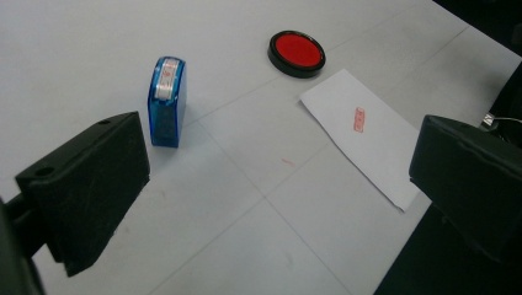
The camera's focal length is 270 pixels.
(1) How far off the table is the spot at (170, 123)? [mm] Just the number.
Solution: 32
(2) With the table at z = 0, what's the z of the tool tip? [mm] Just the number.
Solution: 112
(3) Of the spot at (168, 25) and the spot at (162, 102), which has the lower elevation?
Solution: spot at (168, 25)
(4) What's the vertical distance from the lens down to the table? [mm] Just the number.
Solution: 197
